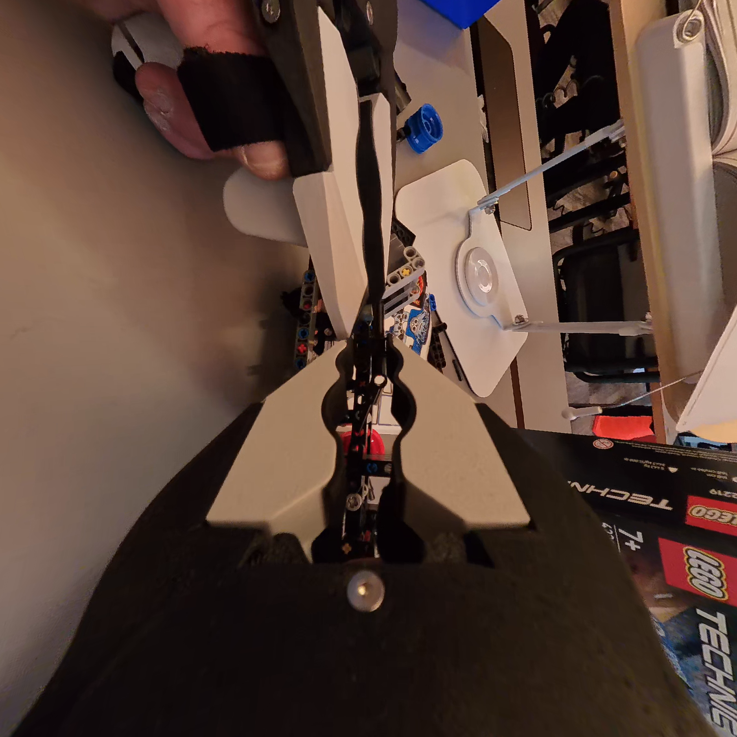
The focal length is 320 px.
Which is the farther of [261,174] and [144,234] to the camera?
[144,234]

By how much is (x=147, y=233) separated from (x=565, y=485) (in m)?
0.202

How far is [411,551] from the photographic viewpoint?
0.415 feet

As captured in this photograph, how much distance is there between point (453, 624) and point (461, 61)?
504 millimetres

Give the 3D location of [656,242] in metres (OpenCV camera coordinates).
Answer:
(0.186, -0.081, 0.205)

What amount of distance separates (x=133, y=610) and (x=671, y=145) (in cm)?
29.5

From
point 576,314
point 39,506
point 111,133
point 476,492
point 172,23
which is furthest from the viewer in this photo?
point 576,314

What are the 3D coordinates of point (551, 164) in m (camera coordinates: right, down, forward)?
(0.149, -0.165, 0.259)

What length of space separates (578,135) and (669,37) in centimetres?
258.3

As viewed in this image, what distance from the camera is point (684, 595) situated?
158 mm

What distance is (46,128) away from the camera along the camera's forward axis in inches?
5.45

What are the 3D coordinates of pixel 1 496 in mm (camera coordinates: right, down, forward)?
(-143, 50, 123)

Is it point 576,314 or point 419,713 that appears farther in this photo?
point 576,314

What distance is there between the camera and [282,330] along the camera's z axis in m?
0.203

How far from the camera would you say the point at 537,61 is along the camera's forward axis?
179.3 centimetres

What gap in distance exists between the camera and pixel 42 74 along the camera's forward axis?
13.9 cm

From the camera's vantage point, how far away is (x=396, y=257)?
0.172m

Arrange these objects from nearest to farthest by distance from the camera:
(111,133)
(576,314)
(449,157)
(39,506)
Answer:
(39,506)
(111,133)
(449,157)
(576,314)

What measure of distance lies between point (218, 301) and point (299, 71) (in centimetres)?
12.0

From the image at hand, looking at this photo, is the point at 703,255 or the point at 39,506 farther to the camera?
the point at 703,255

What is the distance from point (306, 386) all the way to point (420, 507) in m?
0.050

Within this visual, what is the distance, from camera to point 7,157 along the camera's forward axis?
13.0 centimetres

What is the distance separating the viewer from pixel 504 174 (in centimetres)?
41.2
